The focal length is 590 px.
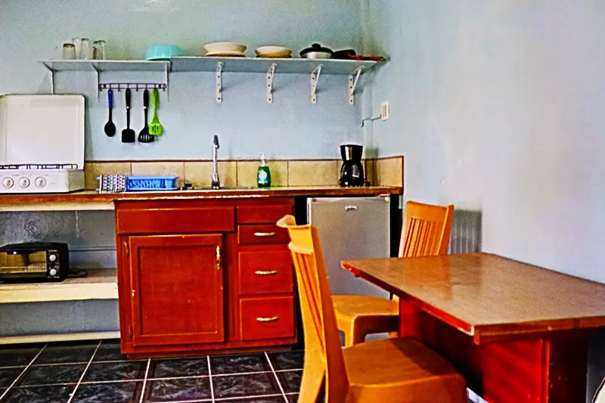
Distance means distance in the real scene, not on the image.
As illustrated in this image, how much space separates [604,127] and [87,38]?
308cm

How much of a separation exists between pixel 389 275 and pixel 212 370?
5.15 ft

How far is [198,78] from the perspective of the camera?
3785mm

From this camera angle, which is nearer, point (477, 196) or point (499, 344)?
point (499, 344)

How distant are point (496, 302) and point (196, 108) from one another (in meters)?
2.79

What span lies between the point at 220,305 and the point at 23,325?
4.42 feet

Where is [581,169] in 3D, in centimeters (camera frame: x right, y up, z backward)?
(83, 9, -177)

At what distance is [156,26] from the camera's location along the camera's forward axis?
3.74 m

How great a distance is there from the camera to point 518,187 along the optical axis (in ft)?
7.00

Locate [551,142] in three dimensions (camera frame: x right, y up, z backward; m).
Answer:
(0.81, 0.19, -1.92)

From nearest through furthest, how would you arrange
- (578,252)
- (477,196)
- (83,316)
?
(578,252)
(477,196)
(83,316)

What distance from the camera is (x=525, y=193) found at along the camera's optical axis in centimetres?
209

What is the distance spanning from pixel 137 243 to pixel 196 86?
1.20 metres

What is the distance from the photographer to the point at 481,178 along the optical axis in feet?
7.95

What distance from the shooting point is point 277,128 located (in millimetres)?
3900

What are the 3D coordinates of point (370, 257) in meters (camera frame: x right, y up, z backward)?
(0.38, -0.31, -3.24)

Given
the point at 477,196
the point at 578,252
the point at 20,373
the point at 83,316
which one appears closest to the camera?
the point at 578,252

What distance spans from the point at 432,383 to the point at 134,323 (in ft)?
6.51

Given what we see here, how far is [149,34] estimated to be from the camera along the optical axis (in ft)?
12.3

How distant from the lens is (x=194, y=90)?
3.79 m

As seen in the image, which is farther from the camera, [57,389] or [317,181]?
[317,181]

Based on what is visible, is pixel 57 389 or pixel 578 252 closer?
pixel 578 252

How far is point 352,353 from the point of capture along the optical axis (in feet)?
5.84
